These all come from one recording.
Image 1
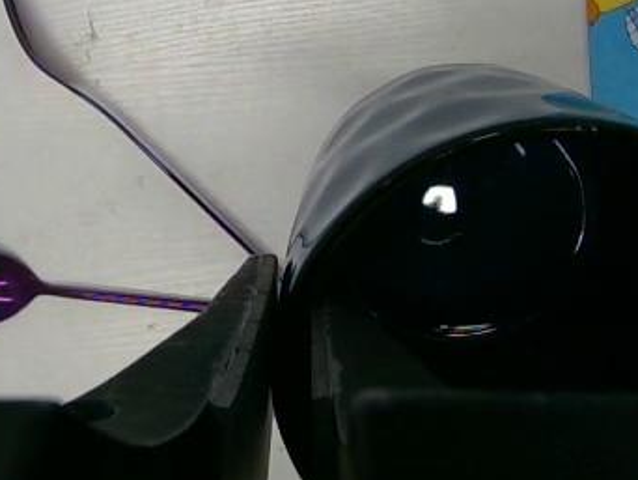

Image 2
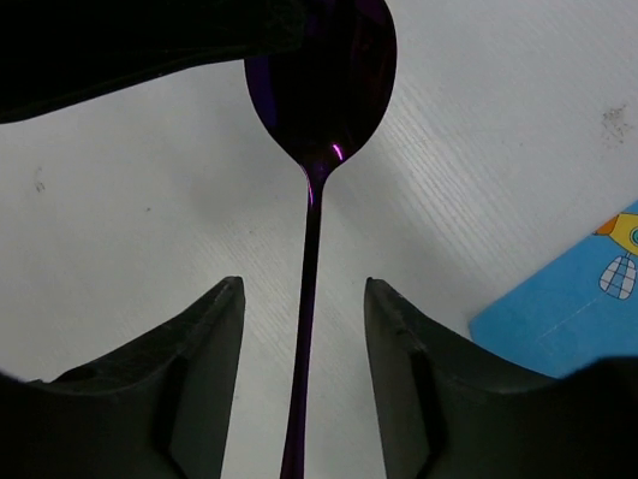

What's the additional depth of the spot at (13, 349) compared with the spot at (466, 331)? 5.7cm
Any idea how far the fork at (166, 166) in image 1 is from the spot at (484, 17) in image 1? 16.4cm
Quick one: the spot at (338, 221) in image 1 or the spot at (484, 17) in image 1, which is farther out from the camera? the spot at (484, 17) in image 1
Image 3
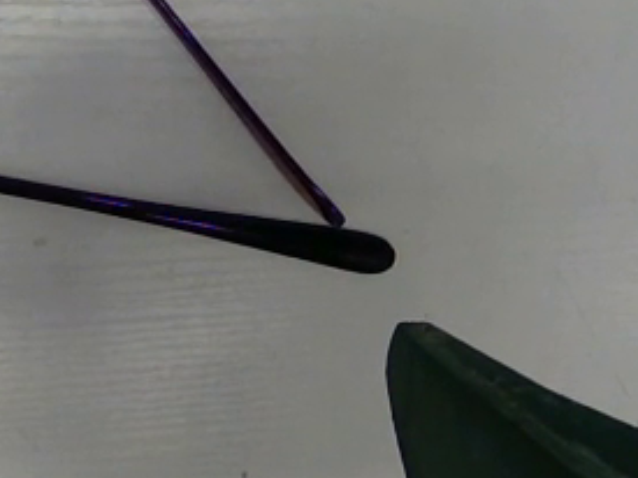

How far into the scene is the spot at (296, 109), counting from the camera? 25.0cm
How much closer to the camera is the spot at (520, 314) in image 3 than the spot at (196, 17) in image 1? 5.0cm
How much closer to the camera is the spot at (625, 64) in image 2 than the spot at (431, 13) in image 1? 8.2cm
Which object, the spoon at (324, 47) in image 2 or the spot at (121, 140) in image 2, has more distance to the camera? the spot at (121, 140) in image 2
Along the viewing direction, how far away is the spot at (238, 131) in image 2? 28.6cm
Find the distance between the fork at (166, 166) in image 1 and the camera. 34.7cm
